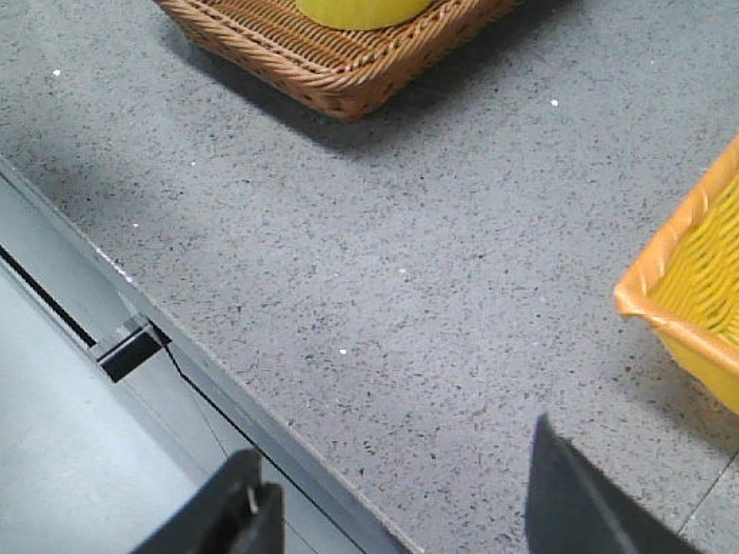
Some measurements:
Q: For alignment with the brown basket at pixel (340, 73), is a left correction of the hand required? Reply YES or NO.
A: YES
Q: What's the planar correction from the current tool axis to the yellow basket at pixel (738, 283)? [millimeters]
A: It's 172mm right and 44mm down in the gripper's frame.
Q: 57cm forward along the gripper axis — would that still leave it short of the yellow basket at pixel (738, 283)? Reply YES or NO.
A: NO
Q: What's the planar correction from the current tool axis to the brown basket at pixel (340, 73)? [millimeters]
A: The sideways and vertical offset from the gripper's axis to the brown basket at pixel (340, 73) is 31mm left and 52mm up.
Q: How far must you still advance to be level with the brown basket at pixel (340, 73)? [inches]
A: Approximately 13.1in.
